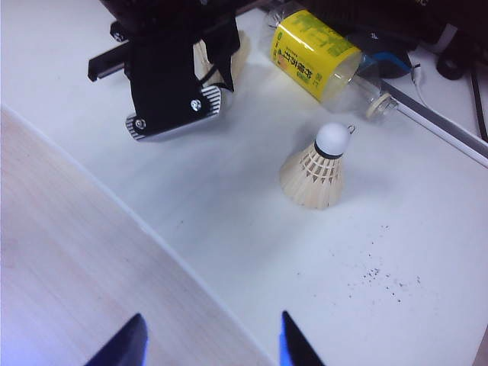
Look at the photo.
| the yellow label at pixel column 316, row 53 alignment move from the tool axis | Right by 7.4 cm; up by 0.6 cm. |
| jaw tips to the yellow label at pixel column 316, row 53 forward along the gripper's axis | 31.9 cm. |
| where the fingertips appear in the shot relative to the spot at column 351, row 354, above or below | Above. |
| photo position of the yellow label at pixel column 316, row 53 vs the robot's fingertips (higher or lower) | Higher. |
